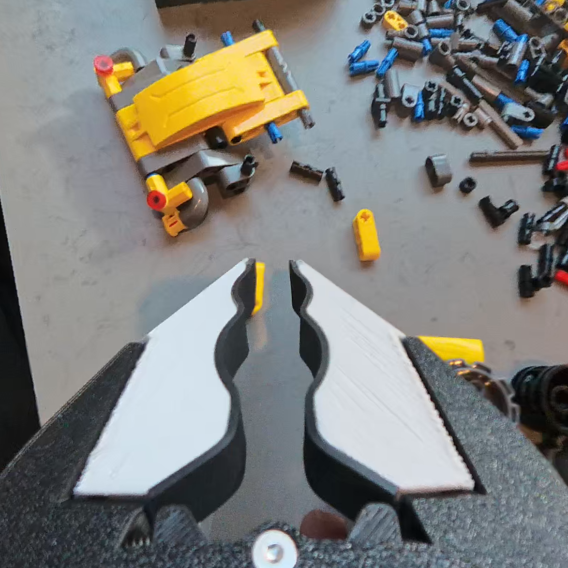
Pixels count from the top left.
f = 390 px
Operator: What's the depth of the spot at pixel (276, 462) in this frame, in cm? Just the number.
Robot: 16.0
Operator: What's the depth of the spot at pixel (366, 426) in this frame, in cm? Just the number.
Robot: 7.3
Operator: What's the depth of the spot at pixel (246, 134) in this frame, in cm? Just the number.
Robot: 17.7
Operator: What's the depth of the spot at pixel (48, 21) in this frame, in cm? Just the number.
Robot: 20.0
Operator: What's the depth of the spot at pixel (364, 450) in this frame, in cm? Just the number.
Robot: 6.9
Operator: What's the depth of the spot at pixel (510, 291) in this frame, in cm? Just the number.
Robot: 19.4
